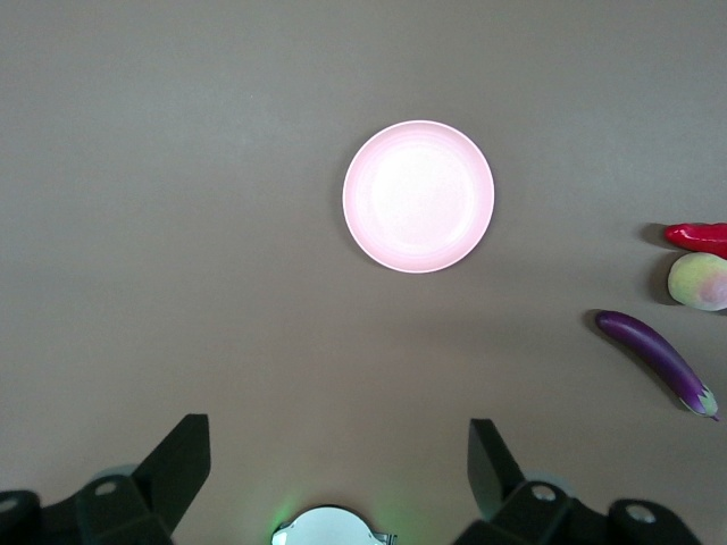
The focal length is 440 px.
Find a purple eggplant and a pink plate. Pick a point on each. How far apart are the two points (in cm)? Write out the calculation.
Purple eggplant: at (659, 358), depth ≈ 59.1 cm
Pink plate: at (419, 196), depth ≈ 59.4 cm
Offset across the image ≈ 39.1 cm
Depth offset = 59.4 - 59.1 = 0.3 cm
Distance = √(offset across the image² + depth offset²) = √(39.1² + 0.3²) = 39.1 cm
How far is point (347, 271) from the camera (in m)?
0.625
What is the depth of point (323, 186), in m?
0.603
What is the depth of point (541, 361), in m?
0.641
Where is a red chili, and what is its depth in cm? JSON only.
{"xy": [699, 237], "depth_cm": 56.4}
